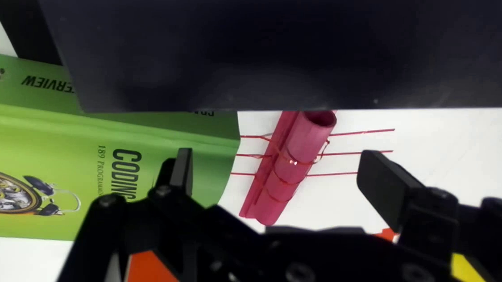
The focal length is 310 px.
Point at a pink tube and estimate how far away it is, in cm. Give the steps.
Position in the image: (290, 171)
Edge pixels: (265, 153), (307, 173)
Span in the image = √((307 - 265)² + (173 - 153)²) = 47 px
Real span ≈ 4.1 cm
Distance = focal length × real span / span in the image = 310 × 4.1 / 47 = 27.0 cm
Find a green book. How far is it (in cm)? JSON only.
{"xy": [22, 138], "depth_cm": 18.2}
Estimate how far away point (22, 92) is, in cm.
17.7
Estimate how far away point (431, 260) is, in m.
0.074
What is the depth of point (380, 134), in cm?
26.9
